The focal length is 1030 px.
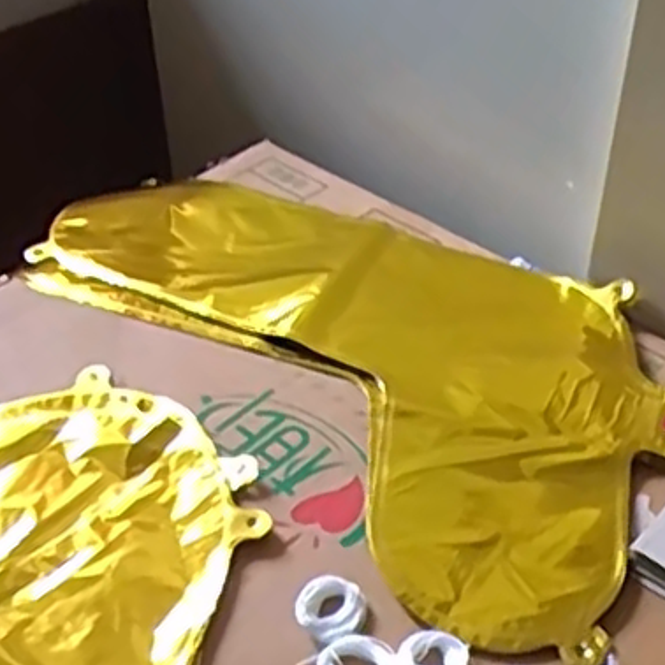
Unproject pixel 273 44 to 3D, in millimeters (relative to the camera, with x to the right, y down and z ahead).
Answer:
(-65, -318, 1149)

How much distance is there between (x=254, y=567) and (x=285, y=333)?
16.5 cm

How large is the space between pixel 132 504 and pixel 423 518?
135 mm

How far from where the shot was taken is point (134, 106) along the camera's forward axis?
1.171 meters

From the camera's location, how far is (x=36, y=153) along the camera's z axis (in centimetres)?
111.7

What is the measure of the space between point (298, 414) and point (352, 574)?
105mm

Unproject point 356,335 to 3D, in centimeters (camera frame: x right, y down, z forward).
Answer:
(1.3, 0.2, 56.9)

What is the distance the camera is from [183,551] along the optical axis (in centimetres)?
45.0

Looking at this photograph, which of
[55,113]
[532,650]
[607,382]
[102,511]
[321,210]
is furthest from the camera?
[55,113]

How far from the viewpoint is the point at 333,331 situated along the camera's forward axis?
571 millimetres

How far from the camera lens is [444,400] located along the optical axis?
53.2 cm

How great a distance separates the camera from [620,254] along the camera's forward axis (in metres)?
0.600

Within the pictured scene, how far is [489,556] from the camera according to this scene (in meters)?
0.453

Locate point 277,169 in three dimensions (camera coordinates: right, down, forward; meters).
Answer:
(-0.039, -0.114, 0.723)

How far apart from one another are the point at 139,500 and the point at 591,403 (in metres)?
0.229

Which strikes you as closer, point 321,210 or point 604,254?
point 604,254

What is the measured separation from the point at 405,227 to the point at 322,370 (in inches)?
6.10

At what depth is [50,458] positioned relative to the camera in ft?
1.631

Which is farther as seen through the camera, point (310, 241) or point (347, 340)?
point (310, 241)

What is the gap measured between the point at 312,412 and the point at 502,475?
0.340ft

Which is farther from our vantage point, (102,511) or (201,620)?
(102,511)

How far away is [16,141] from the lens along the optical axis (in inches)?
42.89

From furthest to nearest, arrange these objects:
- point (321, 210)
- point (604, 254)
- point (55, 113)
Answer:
point (55, 113)
point (321, 210)
point (604, 254)
